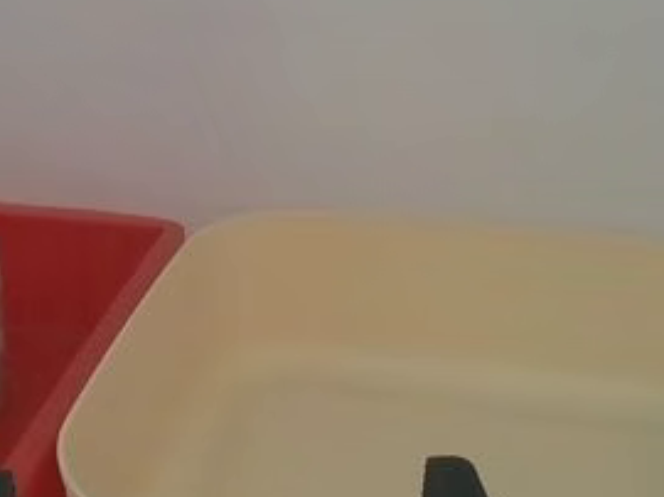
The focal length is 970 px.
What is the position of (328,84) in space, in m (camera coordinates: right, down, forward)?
(-0.003, -0.087, 0.524)

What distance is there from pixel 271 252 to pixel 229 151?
0.085 meters

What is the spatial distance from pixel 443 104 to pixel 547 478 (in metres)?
0.201

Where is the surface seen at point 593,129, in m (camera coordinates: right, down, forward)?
(0.131, -0.061, 0.521)

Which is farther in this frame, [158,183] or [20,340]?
[158,183]

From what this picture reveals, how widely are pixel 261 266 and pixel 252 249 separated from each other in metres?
0.010

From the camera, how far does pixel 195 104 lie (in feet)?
1.750

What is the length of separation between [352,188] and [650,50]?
162mm

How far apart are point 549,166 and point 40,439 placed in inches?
12.81

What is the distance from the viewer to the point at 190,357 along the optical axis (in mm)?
445

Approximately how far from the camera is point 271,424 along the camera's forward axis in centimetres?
44.6

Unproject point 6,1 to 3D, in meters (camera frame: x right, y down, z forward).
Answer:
(-0.180, -0.137, 0.517)

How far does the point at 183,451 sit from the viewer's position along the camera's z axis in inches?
16.54

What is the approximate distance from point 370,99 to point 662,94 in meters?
0.143

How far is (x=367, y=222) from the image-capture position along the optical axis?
48.7 cm

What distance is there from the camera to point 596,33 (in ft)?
1.647

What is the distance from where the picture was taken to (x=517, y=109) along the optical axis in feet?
1.708

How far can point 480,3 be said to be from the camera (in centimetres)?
50.1

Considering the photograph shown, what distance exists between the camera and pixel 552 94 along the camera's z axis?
516 mm
